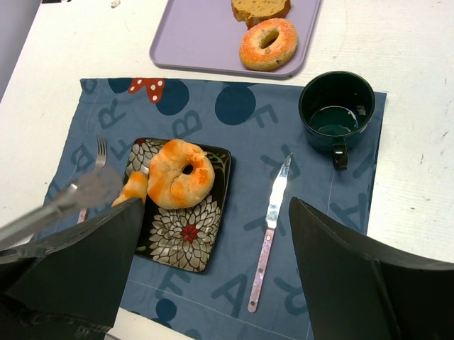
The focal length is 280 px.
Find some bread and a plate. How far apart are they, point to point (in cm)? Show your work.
Bread: pixel (252, 12), depth: about 47.8 cm
Plate: pixel (177, 237), depth: about 44.1 cm
Difference in the image plane: about 40.1 cm
Depth difference = 47.8 - 44.1 = 3.7 cm
Straight-line distance = sqrt(difference in the image plane^2 + depth difference^2) = sqrt(40.1^2 + 3.7^2) = 40.3 cm
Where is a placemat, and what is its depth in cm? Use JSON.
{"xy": [251, 120], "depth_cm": 45.6}
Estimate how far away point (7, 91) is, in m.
0.694
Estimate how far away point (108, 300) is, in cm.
10.8
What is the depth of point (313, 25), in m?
0.463
